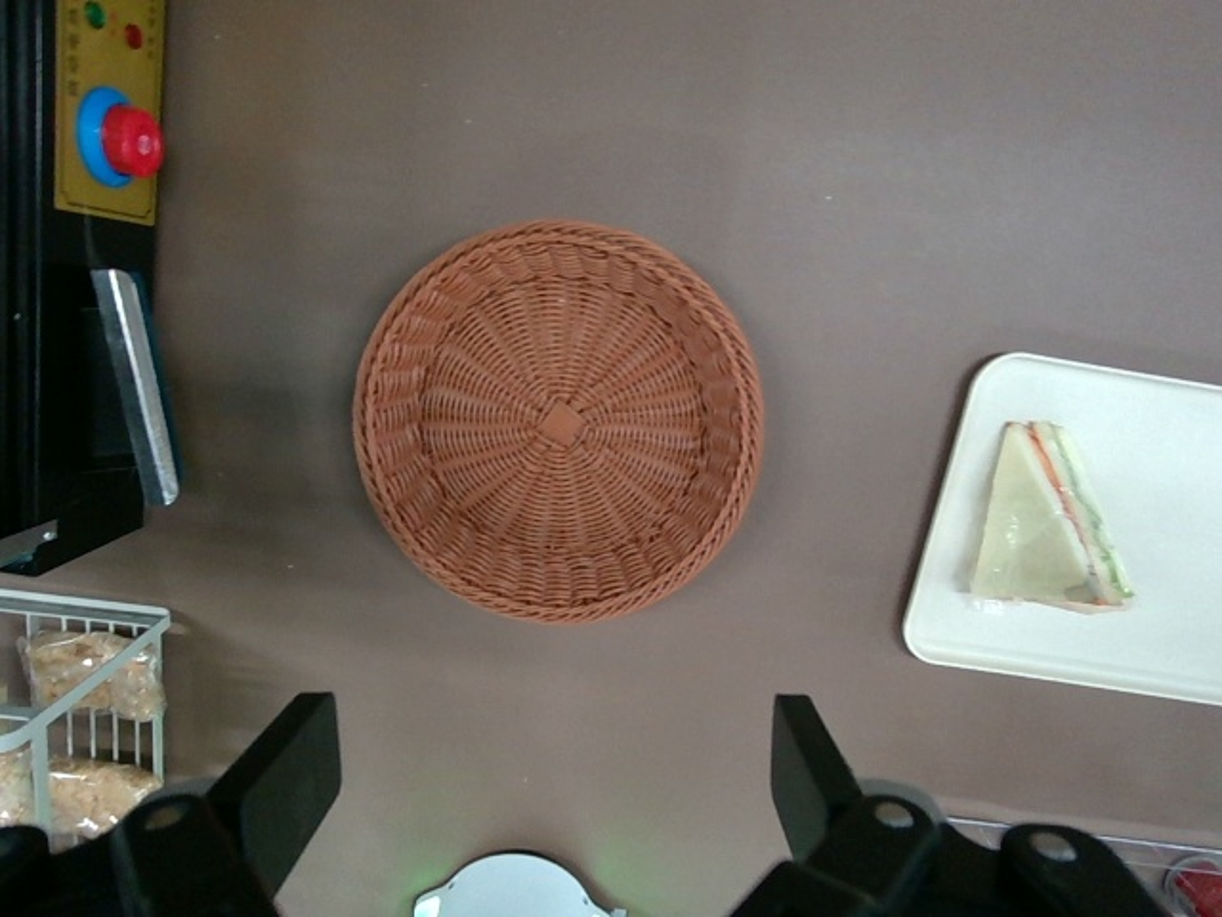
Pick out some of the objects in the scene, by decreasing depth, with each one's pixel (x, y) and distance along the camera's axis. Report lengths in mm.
1. white wire basket: [63, 728], 641 mm
2. plastic-wrapped bread: [88, 797], 619 mm
3. plastic-wrapped bread: [56, 661], 589 mm
4. white rectangular tray: [1152, 446], 583 mm
5. brown wicker basket: [556, 421], 568 mm
6. wrapped sandwich: [1045, 539], 555 mm
7. black toaster oven: [86, 444], 491 mm

